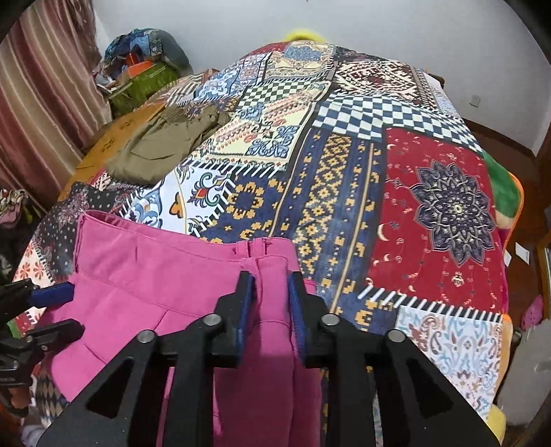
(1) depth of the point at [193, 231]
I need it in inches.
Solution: about 8.1 in
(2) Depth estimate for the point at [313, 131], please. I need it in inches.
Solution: about 8.8 in
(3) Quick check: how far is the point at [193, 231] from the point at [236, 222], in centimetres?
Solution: about 4.6 cm
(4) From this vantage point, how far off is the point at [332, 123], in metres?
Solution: about 0.235 m
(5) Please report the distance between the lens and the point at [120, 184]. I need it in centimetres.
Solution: about 32.2 cm
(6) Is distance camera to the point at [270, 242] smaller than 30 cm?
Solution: yes
